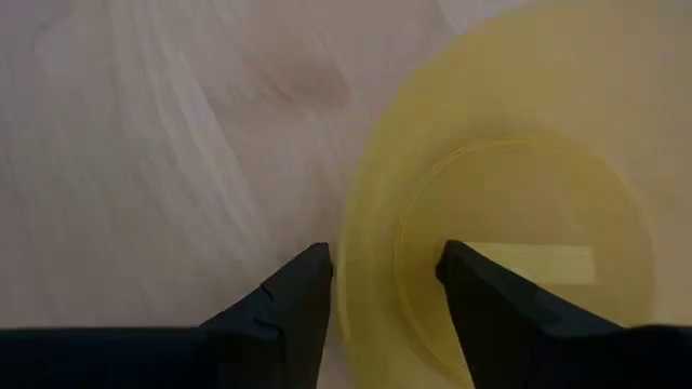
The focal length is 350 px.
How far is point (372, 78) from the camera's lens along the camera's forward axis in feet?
0.385

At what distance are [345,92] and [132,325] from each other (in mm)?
99

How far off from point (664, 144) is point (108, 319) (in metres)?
0.190

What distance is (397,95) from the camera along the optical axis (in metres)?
0.117

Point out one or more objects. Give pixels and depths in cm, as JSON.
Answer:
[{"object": "small yellow bowl", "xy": [518, 216], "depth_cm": 11.4}]

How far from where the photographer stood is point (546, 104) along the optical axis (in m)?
0.119

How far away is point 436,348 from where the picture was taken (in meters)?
0.109

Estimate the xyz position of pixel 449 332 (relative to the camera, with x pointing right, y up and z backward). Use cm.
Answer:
(3.2, -4.3, -10.9)

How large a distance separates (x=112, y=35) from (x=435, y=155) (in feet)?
0.377

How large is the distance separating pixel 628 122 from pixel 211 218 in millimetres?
144

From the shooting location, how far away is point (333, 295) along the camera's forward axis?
0.356 feet

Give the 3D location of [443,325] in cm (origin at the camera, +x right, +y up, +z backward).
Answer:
(3.0, -4.1, -10.9)

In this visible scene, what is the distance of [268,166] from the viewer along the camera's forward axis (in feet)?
0.371

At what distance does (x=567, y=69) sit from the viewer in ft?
0.394

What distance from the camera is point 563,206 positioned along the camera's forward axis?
0.115 metres
